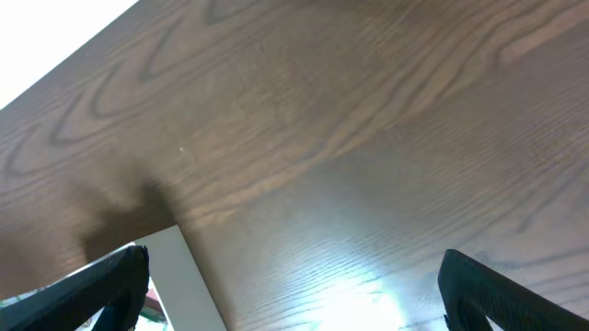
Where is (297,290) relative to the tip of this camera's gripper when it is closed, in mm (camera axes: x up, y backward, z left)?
(-135, -307, -8)

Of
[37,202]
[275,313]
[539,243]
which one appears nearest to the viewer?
[539,243]

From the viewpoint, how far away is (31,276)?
19.97 inches

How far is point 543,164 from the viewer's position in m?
0.333

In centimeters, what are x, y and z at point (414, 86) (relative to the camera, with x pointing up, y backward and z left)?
(9.4, -36.2, -14.9)

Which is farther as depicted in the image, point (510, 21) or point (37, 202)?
point (37, 202)

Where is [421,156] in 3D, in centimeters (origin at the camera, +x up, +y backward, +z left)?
(0.9, -36.2, -15.7)

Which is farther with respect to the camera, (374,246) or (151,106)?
(151,106)

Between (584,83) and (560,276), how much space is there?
215 mm

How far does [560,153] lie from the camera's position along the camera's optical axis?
329mm

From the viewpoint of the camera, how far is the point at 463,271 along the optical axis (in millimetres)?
81

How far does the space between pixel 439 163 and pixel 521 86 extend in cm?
12.2

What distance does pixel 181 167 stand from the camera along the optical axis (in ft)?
1.432

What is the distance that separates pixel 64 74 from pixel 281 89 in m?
0.368

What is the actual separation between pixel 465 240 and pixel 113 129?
0.517 meters

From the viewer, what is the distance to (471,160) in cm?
35.0

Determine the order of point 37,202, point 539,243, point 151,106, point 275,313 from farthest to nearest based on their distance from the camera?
1. point 37,202
2. point 151,106
3. point 275,313
4. point 539,243

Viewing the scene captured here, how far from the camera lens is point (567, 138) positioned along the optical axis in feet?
1.074

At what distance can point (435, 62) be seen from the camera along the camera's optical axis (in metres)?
0.356

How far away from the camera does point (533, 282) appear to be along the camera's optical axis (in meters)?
0.339

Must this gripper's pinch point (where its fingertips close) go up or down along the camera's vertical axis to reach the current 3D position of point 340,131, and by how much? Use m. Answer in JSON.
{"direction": "up", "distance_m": 0.076}

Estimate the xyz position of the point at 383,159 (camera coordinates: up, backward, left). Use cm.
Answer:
(0.6, -37.2, -11.4)

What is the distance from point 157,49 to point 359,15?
0.960 ft

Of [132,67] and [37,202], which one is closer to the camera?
[132,67]

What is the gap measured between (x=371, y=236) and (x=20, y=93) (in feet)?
2.001

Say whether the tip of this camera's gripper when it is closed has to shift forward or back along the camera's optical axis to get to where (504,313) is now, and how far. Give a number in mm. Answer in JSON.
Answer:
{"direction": "back", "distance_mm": 28}

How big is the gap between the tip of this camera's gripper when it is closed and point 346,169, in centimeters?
29.8
